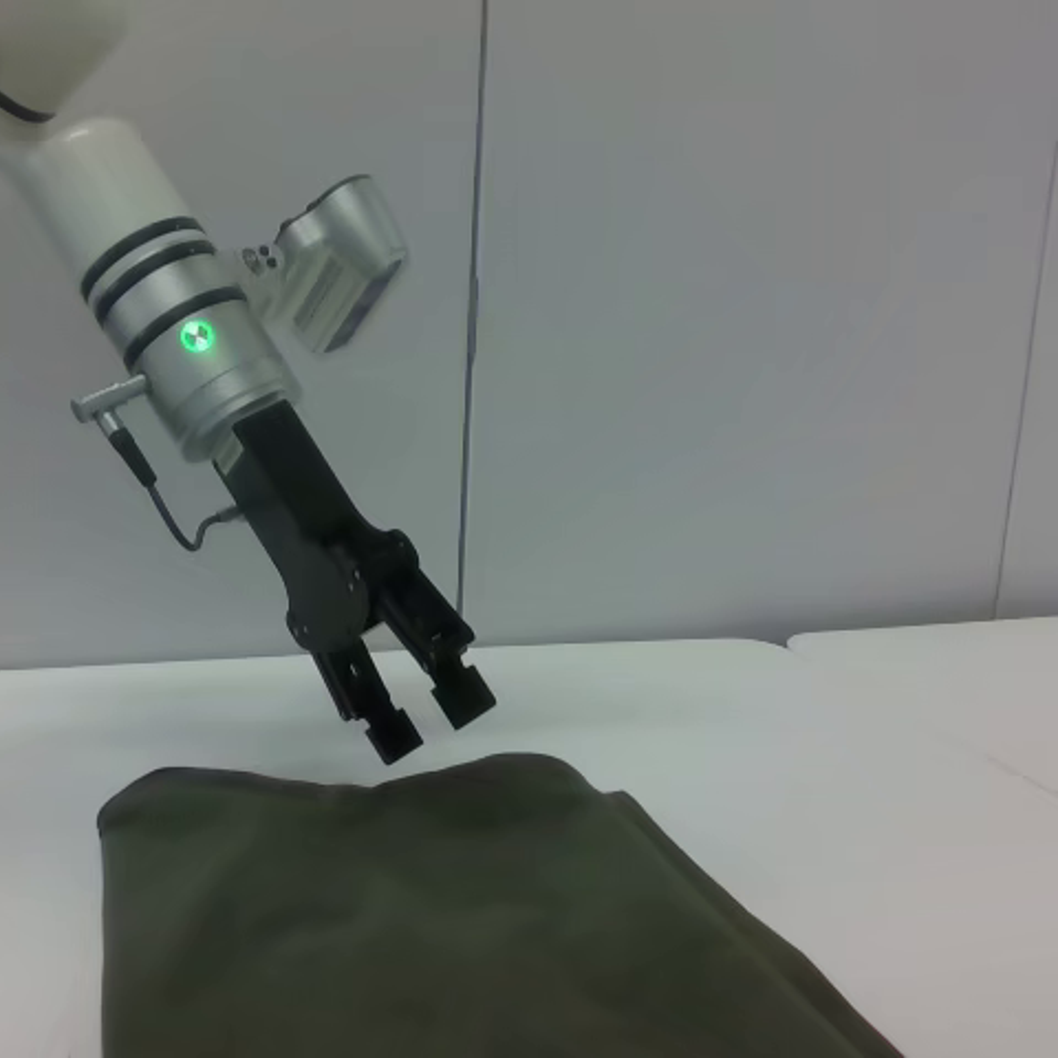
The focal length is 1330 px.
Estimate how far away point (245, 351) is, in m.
0.53
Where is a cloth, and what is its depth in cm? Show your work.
Position in the image: (488, 909)
Opposite edges: (104, 907), (739, 907)
Apparent size = 739 - 104 = 635 px
True size ≈ 23.4 cm
Depth = focal length · true size / apparent size = 1330 · 23.4 / 635 = 49.0 cm
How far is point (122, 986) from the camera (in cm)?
43.3
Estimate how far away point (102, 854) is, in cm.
54.9
